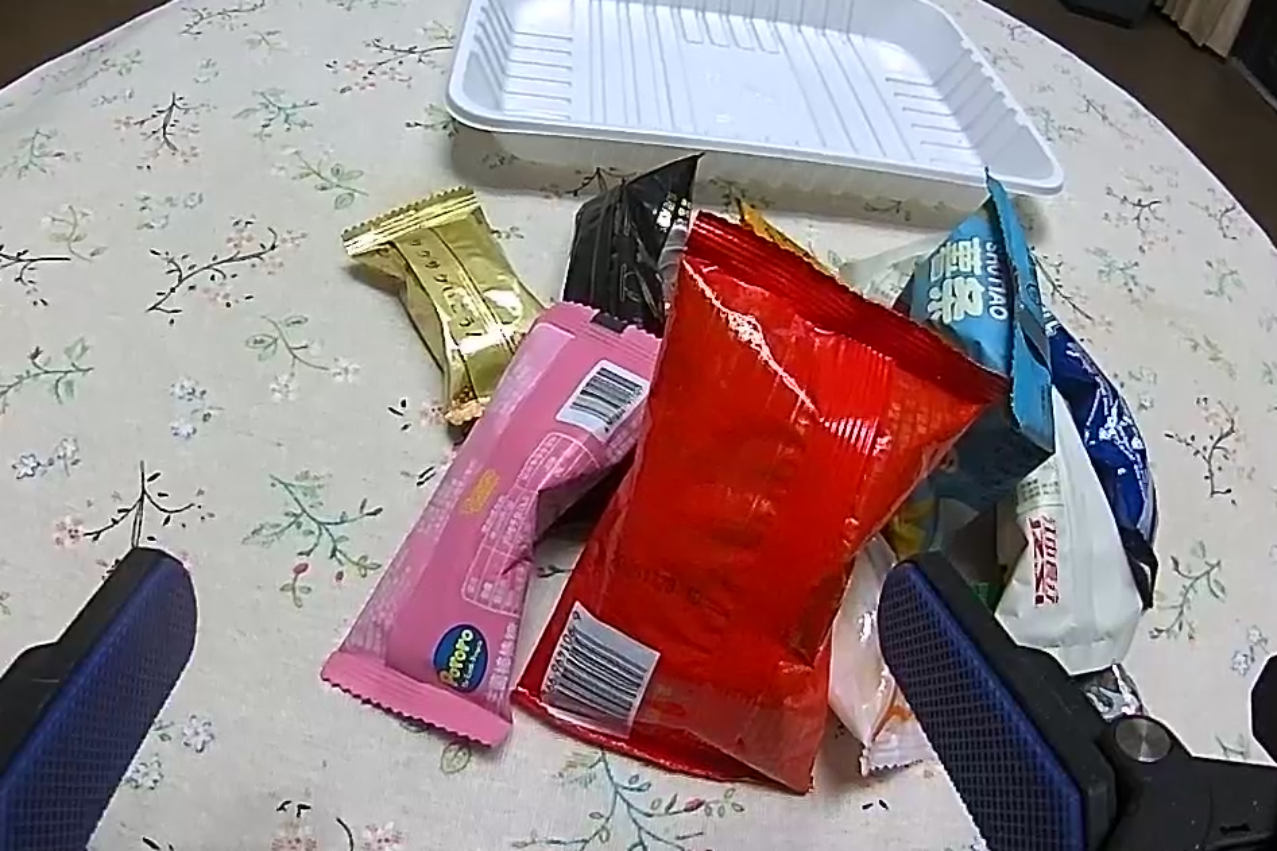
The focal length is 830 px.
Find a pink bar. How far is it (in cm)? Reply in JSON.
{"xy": [509, 525], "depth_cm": 19.1}
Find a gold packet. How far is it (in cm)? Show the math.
Pixel: (448, 302)
Opposite edges: (413, 326), (511, 266)
Size in pixels = √((511 - 413)² + (326 - 266)²) = 115 px
Actual size ≈ 3.7 cm
Depth = focal length · actual size / size in pixels = 830 · 3.7 / 115 = 26.7 cm
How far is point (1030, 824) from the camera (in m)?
0.061
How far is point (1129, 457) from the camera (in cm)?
20.1
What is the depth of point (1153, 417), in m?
0.267
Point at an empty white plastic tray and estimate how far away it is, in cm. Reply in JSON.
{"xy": [751, 66], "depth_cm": 41.5}
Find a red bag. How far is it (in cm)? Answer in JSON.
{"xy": [751, 498], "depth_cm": 16.1}
